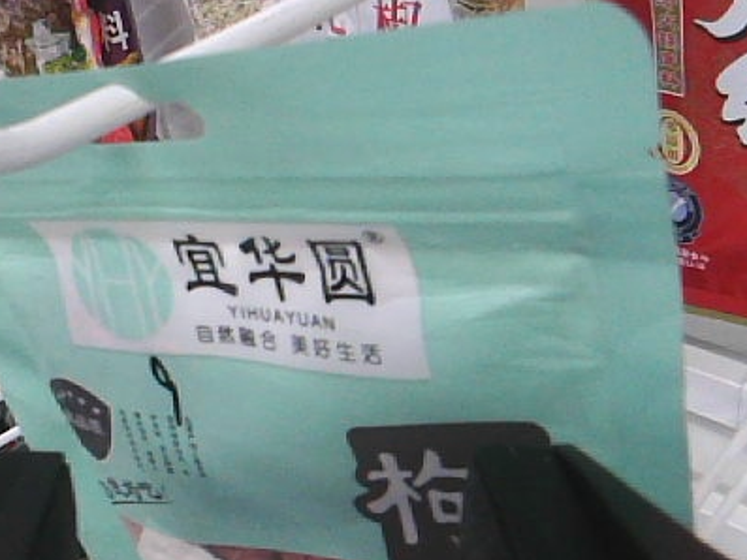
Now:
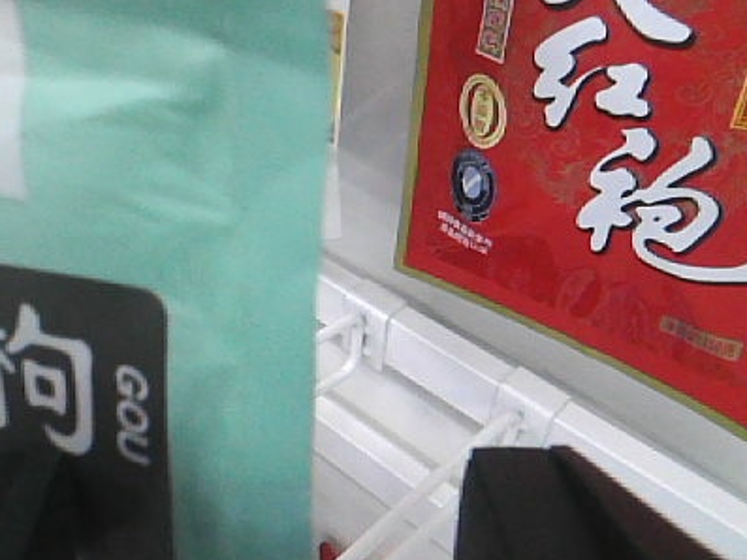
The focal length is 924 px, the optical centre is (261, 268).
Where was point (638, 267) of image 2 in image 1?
out of view
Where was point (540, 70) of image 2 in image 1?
[725, 97]
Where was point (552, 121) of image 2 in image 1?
[746, 140]
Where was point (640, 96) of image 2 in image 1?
out of view
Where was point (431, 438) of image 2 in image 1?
hidden
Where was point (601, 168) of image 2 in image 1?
out of view
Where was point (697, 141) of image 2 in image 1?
out of view
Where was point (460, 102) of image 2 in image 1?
hidden
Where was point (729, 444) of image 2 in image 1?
out of view
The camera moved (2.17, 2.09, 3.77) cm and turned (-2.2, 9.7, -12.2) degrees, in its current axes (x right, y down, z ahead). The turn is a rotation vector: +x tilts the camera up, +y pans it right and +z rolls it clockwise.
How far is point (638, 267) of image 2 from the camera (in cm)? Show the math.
Match in image 1: out of view, so can't triangulate
Depth by eye ~ 29.8 cm
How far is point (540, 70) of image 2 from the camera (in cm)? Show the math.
Match in image 1: (725, 97)
Lens distortion: small
With the camera's turn undone = (725, 97) rotated by (2.2, -9.7, 12.2) degrees = (573, 153)
Shift in y = 153 - 70 = 83 px
Pixels from centre = 153 - 268 = -115 px
Depth = (focal length * move down - pixels from centre * move ahead) / shift = (924 * 2.09 - (-115) * 3.77) / 83 = (1931.16 - (-433.55)) / 83 = 2364.71 / 83 = 28.5 cm
